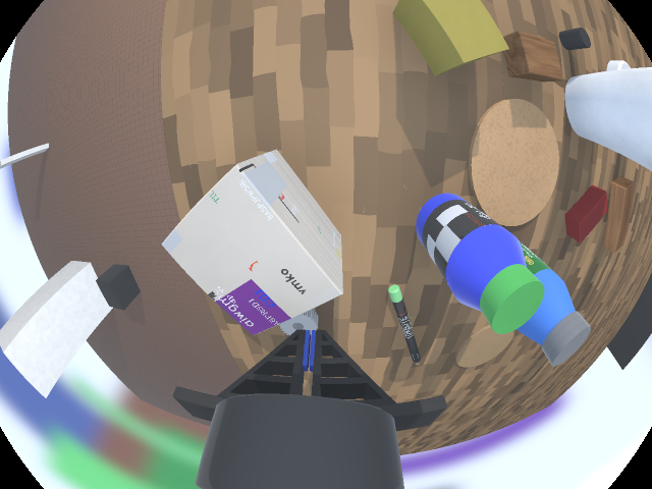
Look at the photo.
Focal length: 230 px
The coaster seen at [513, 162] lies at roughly 12.4cm from the camera.
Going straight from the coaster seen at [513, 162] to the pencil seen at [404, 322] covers 16.1cm.
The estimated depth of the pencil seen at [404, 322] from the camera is 19.0cm.
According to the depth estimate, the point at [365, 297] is 18.9cm from the camera.
